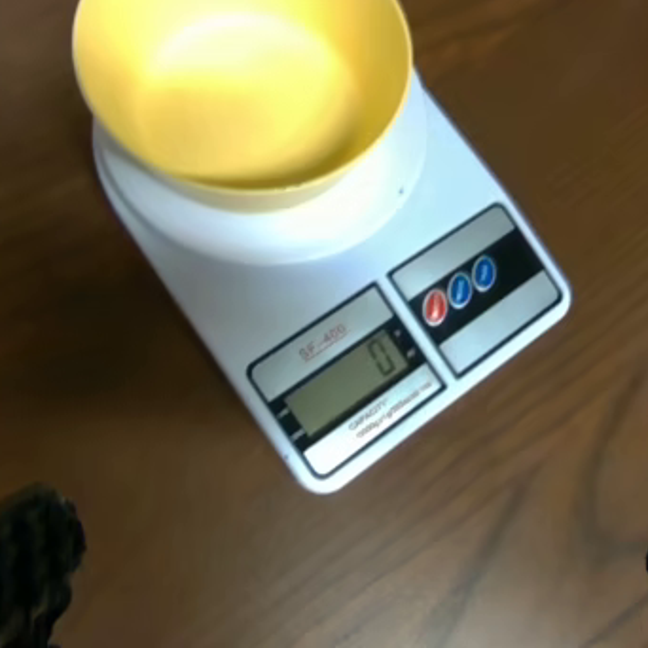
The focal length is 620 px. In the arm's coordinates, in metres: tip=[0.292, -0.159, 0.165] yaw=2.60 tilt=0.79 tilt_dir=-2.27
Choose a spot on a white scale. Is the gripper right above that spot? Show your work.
White scale: at (362, 296)
Where the gripper would land: (301, 515)
Gap right in the picture ~ 0.021 m
Gap up in the picture ~ 0.090 m
Picture right, in the arm's axes = (cos(yaw), sin(yaw)) = (cos(2.60), sin(2.60)) = (-0.857, 0.516)
Picture up, in the arm's axes = (-sin(yaw), cos(yaw)) = (-0.516, -0.857)
Move = gap right * picture right + gap up * picture up = 0.021 * (-0.857, 0.516) + 0.090 * (-0.516, -0.857) = (-0.064, -0.066) m
Target = tip + move = (0.292, -0.159) + (-0.064, -0.066) = (0.228, -0.225) m
Length of the move = sqrt((-0.064)**2 + (-0.066)**2) = 0.092 m
Lined up (within 0.02 m)? 0.092 >= 0.02, so no
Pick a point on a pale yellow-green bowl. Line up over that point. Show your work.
Pale yellow-green bowl: at (245, 59)
Where the gripper would land: (301, 515)
Gap right in the picture ~ -0.035 m
Gap up in the picture ~ 0.184 m
Picture right, in the arm's axes = (cos(yaw), sin(yaw)) = (cos(2.60), sin(2.60)) = (-0.857, 0.516)
Picture up, in the arm's axes = (-sin(yaw), cos(yaw)) = (-0.516, -0.857)
Move = gap right * picture right + gap up * picture up = -0.035 * (-0.857, 0.516) + 0.184 * (-0.516, -0.857) = (-0.065, -0.176) m
Target = tip + move = (0.292, -0.159) + (-0.065, -0.176) = (0.227, -0.335) m
Length of the move = sqrt((-0.065)**2 + (-0.176)**2) = 0.188 m
Lined up before moving (within 0.02 m)? 0.188 >= 0.02, so no
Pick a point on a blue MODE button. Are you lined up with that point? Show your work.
Blue MODE button: at (486, 268)
Where the gripper would land: (301, 515)
Gap right in the picture ~ 0.077 m
Gap up in the picture ~ 0.107 m
Picture right, in the arm's axes = (cos(yaw), sin(yaw)) = (cos(2.60), sin(2.60)) = (-0.857, 0.516)
Picture up, in the arm's axes = (-sin(yaw), cos(yaw)) = (-0.516, -0.857)
Move = gap right * picture right + gap up * picture up = 0.077 * (-0.857, 0.516) + 0.107 * (-0.516, -0.857) = (-0.121, -0.052) m
Target = tip + move = (0.292, -0.159) + (-0.121, -0.052) = (0.171, -0.211) m
Length of the move = sqrt((-0.121)**2 + (-0.052)**2) = 0.132 m
Lined up (within 0.02 m)? 0.132 >= 0.02, so no
